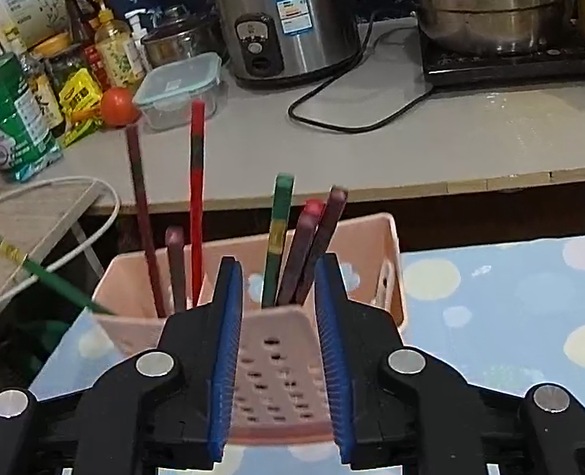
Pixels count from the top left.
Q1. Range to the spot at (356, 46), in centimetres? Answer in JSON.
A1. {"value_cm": 79.8}

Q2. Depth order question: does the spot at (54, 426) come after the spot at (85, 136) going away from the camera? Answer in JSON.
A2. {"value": false}

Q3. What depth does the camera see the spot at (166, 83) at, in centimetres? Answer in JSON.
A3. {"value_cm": 76.1}

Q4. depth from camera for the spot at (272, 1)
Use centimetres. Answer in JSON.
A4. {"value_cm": 68.1}

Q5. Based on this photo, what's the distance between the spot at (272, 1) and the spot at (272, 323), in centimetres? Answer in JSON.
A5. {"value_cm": 59.7}

